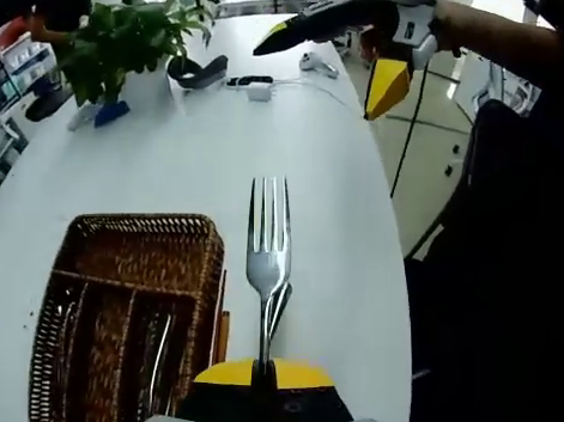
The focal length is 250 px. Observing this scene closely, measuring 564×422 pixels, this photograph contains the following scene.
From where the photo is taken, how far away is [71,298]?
254 millimetres

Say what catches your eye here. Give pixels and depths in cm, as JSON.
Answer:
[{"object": "white tabletop", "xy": [179, 159], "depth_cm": 43.0}, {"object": "brown wicker tray", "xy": [127, 326], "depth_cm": 21.7}, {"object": "polished silver fork", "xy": [270, 255], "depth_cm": 13.8}]

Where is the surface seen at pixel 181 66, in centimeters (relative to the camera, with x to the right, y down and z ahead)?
(-26.5, -40.6, 57.3)

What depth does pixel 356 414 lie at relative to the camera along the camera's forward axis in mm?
201

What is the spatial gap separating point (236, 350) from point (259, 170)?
0.272 meters

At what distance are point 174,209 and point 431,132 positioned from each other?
200.0cm

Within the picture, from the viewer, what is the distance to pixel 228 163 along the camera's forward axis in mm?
417

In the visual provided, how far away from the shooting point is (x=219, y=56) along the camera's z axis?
0.538 meters

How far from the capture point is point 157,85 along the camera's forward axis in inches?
21.56

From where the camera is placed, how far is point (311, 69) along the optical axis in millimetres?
645

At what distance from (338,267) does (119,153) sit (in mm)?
493

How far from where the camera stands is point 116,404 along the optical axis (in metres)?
0.165

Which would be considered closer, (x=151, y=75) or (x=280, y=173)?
(x=280, y=173)

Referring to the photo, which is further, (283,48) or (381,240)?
(381,240)

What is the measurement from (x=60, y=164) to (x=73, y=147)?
6.4 cm

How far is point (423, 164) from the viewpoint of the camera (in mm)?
1471

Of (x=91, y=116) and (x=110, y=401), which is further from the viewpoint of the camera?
(x=91, y=116)

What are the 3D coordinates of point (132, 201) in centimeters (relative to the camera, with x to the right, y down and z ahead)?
(-25.3, -2.1, 37.6)
